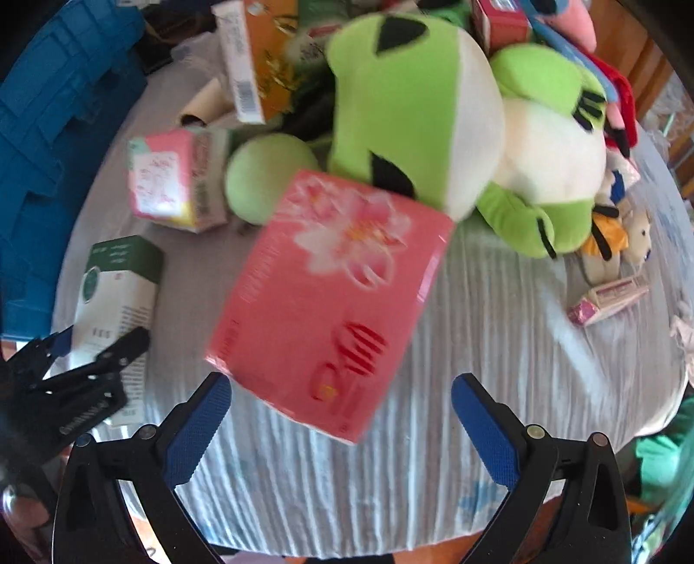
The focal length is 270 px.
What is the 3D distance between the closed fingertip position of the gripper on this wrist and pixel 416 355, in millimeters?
48

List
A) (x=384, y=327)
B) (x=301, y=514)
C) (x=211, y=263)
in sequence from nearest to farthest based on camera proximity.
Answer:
(x=384, y=327), (x=301, y=514), (x=211, y=263)

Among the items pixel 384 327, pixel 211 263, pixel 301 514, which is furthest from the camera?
pixel 211 263

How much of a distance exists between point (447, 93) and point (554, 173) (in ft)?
0.28

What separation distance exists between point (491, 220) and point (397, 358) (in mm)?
108

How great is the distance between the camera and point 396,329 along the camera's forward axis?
109 mm

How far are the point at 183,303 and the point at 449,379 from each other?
0.612 ft

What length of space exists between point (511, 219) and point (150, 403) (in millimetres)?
281

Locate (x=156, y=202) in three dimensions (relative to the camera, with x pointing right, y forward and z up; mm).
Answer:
(-134, 150, 68)

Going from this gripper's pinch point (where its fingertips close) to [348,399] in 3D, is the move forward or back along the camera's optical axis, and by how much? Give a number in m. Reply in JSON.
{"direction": "back", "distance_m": 0.024}

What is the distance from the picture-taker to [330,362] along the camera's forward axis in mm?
108

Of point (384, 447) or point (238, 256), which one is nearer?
point (384, 447)

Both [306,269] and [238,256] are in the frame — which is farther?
[238,256]

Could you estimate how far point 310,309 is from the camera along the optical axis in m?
0.11

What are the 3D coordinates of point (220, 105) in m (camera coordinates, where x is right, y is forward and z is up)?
(-0.114, 0.186, 0.180)

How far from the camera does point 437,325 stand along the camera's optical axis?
15.4 cm

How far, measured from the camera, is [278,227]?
0.12 meters

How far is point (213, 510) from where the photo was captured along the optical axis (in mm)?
136

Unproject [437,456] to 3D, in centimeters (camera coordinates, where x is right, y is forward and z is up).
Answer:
(5.9, 13.6, -9.9)

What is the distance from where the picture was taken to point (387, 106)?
9.5cm

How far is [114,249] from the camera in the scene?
0.14 meters

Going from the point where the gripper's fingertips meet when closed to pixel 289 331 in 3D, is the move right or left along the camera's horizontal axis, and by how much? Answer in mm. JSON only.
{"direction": "left", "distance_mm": 23}

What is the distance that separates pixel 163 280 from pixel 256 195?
0.11 m

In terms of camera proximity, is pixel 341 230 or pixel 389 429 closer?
pixel 341 230

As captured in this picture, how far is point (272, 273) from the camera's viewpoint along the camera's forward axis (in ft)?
0.39

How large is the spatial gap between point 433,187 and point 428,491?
176 millimetres

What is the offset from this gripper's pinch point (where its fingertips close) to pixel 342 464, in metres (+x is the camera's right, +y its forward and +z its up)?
(-0.001, 0.011, -0.066)
